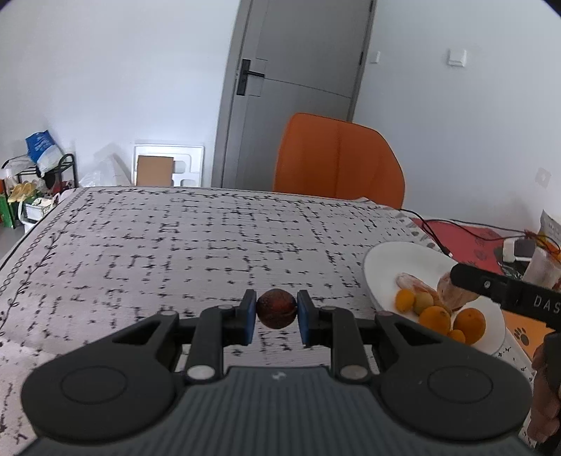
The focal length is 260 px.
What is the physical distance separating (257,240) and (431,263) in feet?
0.811

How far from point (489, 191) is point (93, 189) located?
1.142m

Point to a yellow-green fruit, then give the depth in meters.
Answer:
[423,302], 0.249 meters

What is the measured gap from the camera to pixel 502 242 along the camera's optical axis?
1.858 feet

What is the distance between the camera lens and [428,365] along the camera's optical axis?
0.182 ft

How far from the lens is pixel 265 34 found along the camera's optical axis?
4.002 feet

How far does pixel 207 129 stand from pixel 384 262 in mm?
1470

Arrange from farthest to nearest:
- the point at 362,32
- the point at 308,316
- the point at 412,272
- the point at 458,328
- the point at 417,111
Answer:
the point at 362,32 > the point at 417,111 > the point at 412,272 > the point at 458,328 > the point at 308,316

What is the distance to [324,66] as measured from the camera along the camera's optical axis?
54.96 inches

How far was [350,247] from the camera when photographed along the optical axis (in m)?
0.366

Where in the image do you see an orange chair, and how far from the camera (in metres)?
(336, 161), 0.781 metres

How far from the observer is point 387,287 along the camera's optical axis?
0.941ft

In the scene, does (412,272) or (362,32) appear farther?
(362,32)

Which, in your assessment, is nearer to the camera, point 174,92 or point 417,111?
point 417,111

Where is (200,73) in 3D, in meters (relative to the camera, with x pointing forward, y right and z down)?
(1.284, -0.462, -0.949)

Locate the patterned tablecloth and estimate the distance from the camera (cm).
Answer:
(176, 253), 28.3 cm

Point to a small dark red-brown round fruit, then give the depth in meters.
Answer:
(277, 308), 0.129 meters

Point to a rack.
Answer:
[39,182]

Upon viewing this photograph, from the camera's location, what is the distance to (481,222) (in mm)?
736

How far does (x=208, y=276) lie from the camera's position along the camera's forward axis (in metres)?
0.259

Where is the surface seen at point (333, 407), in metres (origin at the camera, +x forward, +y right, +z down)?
(0.047, 0.012, 0.038)

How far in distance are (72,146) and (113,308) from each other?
5.741 feet
